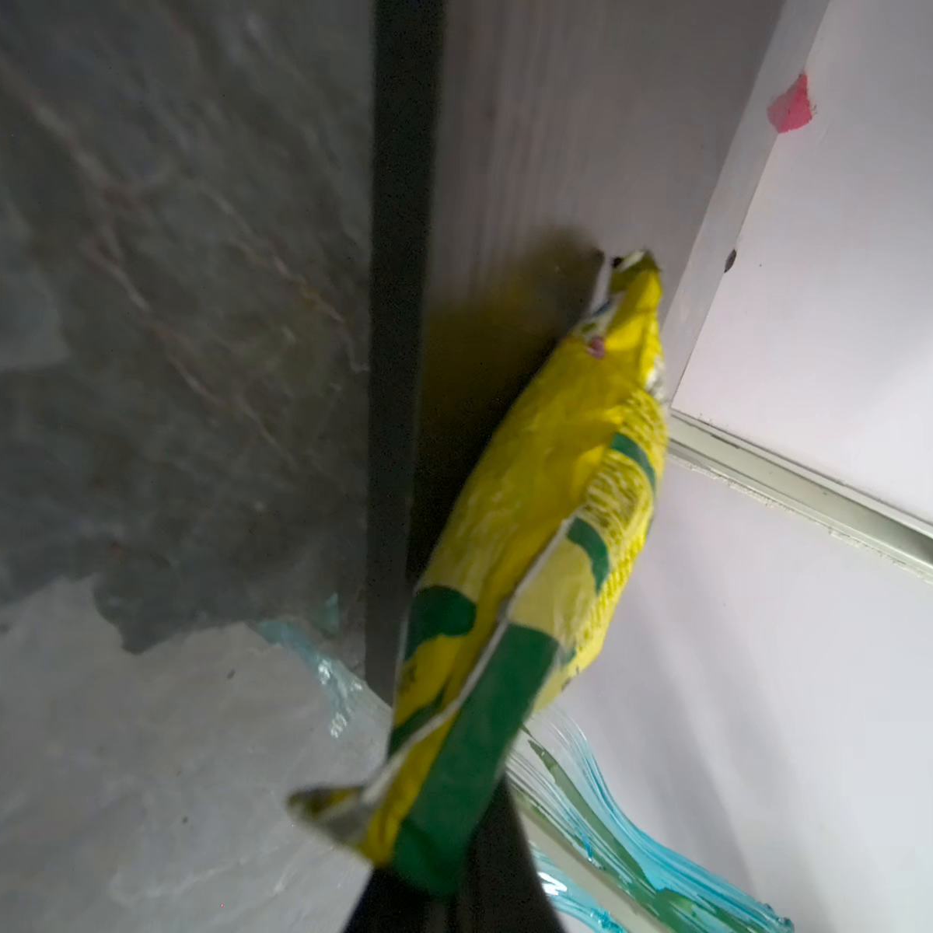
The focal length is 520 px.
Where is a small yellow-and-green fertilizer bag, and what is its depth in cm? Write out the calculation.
Position in the image: (553, 526)
Opposite edges: (368, 860), (660, 339)
Span in pixels = √((660 - 368)² + (860 - 339)²) = 597 px
Physical span ≈ 11.4 cm
Depth = focal length × physical span / span in pixels = 520 × 11.4 / 597 = 9.9 cm
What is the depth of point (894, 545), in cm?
48.1
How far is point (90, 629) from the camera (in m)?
0.070
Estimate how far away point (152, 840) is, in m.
0.102
